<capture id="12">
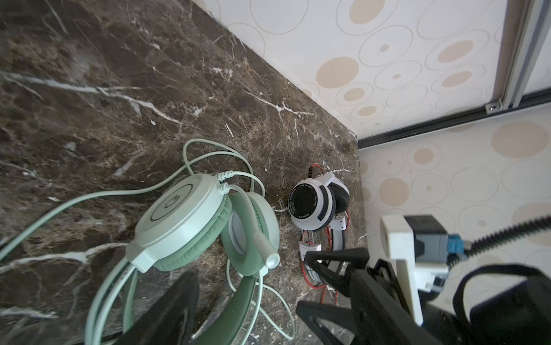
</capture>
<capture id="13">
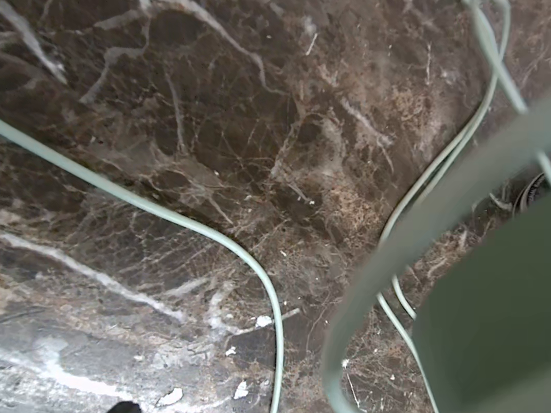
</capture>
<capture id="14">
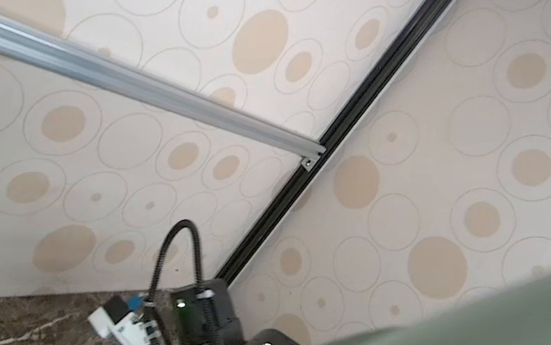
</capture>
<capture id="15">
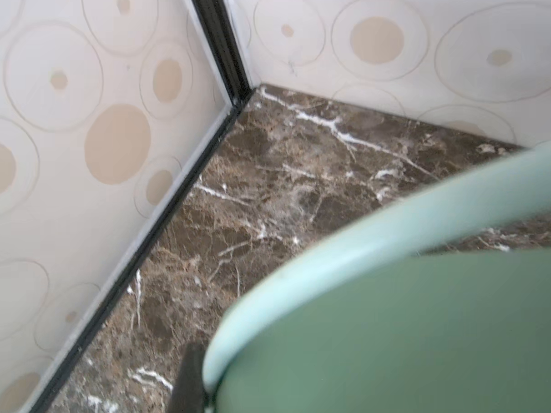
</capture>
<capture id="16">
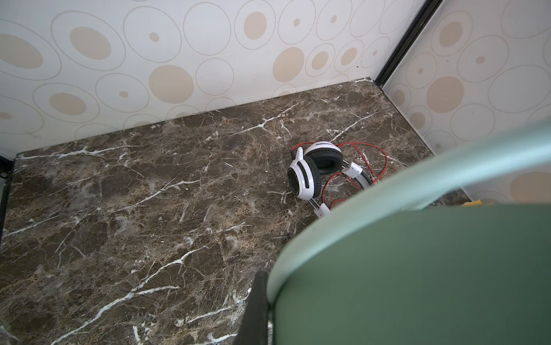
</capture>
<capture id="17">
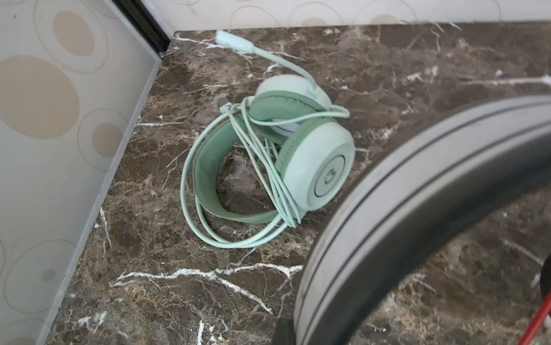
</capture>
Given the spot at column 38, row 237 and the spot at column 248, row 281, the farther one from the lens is the spot at column 38, row 237.
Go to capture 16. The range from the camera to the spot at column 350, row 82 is 74 centimeters.
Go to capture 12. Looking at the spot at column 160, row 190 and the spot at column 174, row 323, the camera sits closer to the spot at column 174, row 323.
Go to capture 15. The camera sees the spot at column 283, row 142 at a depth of 45 centimeters.
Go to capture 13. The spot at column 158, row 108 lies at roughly 16 centimeters from the camera.
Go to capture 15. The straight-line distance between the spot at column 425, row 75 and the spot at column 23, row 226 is 48 centimeters.
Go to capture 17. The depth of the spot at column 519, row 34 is 33 centimeters.
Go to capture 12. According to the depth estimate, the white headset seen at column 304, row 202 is 37 centimeters from the camera.
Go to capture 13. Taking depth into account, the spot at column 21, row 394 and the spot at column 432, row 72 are 28 centimeters apart.
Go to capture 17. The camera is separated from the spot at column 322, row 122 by 26 centimeters.
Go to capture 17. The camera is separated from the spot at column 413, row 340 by 24 centimeters.
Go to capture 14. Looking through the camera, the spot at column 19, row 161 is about 62 centimeters away.
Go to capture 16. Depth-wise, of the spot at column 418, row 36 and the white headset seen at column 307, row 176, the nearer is the white headset seen at column 307, row 176.
